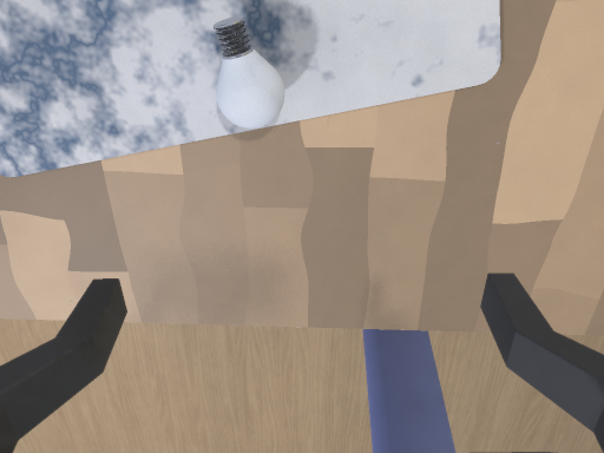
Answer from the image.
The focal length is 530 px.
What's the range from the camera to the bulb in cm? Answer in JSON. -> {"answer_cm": 22.3}
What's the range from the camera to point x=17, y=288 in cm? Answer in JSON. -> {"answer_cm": 32.9}
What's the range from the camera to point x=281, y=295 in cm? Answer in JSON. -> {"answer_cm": 32.4}
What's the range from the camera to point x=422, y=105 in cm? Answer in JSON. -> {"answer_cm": 25.6}
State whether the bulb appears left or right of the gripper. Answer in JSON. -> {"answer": "left"}
